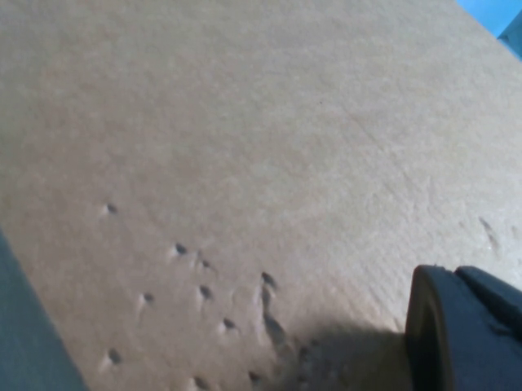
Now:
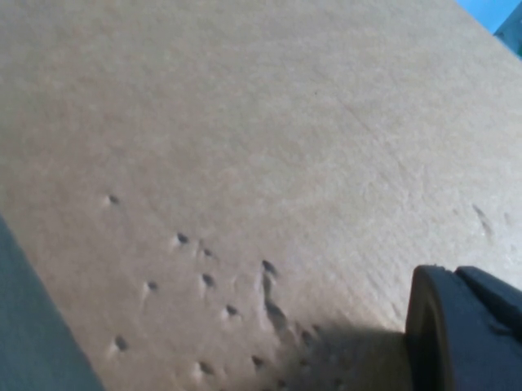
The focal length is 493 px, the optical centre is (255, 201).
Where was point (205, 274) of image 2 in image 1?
[202, 287]
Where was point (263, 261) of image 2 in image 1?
[263, 273]
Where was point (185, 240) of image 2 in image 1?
[183, 251]
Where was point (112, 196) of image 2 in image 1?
[110, 205]
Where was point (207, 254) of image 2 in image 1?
[205, 265]
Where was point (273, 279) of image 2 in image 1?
[272, 292]
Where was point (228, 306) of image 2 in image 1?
[226, 320]
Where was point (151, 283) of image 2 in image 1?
[147, 295]
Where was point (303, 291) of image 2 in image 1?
[305, 302]
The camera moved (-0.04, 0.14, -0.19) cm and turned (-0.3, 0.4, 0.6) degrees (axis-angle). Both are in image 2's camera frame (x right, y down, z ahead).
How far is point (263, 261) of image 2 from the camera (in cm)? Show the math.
In image 1: (263, 273)
Lens distortion: small
Corrected for the turn = (263, 273) rotated by (0.3, -0.4, -0.6) degrees = (260, 270)
Parallax in y = 270 - 261 = 9 px, too small to triangulate
Estimated depth: about 11.8 cm
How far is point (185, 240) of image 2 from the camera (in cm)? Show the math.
In image 1: (183, 251)
Lens distortion: small
Corrected for the turn = (183, 251) rotated by (0.3, -0.4, -0.6) degrees = (180, 249)
Parallax in y = 249 - 240 = 9 px, too small to triangulate
Estimated depth: about 11.3 cm
